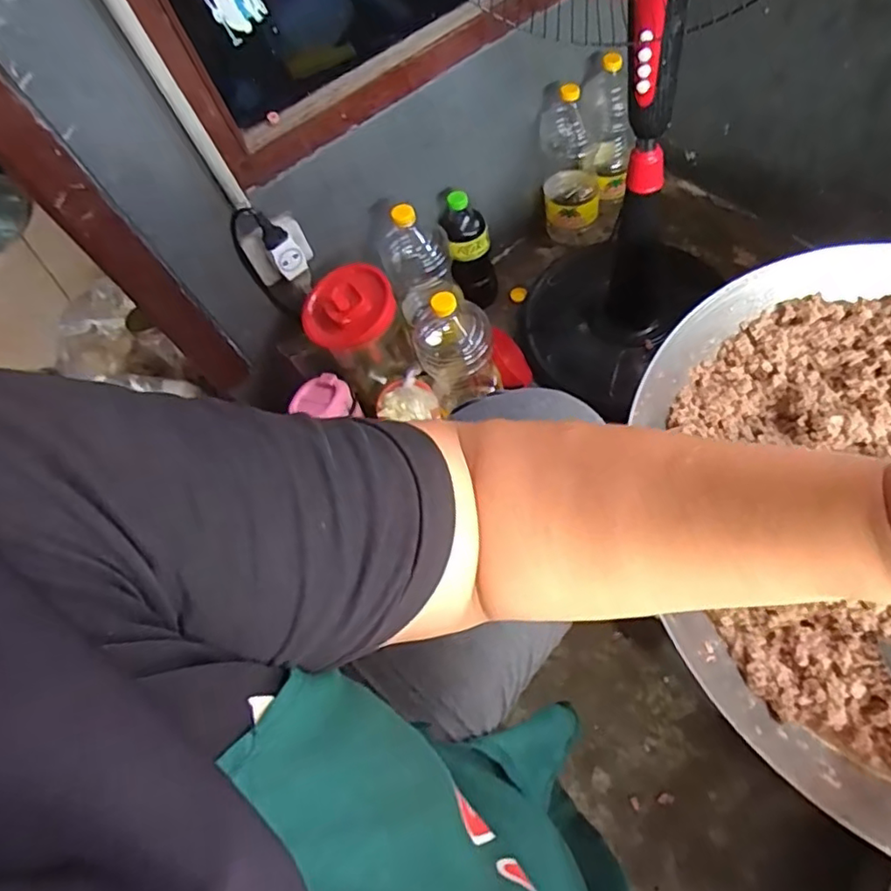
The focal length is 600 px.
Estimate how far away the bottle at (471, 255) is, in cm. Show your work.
Edges: (454, 189), (484, 308)
True size ≈ 20.7 cm
Size in the image = √((484 − 454)² + (308 − 189)²) = 123 px
Depth = focal length × true size / size in the image = 600 × 20.7 / 123 = 101.0 cm
